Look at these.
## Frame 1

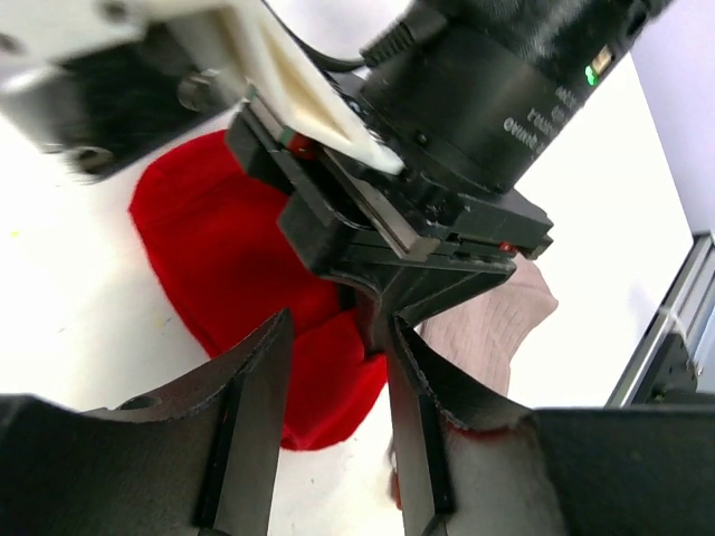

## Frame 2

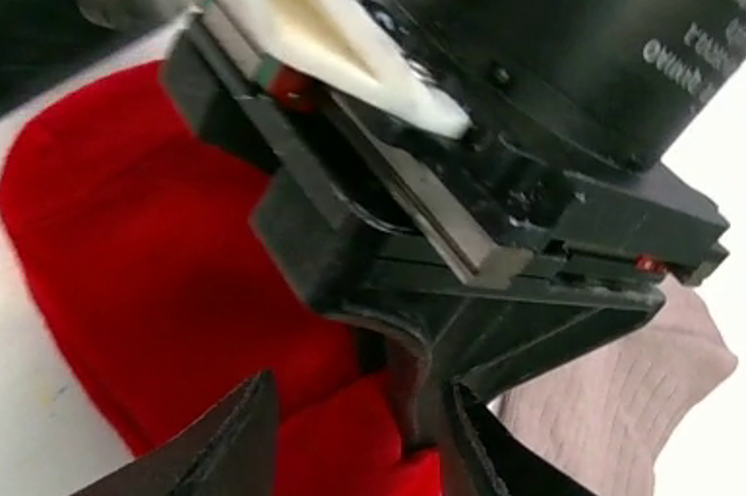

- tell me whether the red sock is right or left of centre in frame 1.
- left
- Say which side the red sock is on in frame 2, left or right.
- left
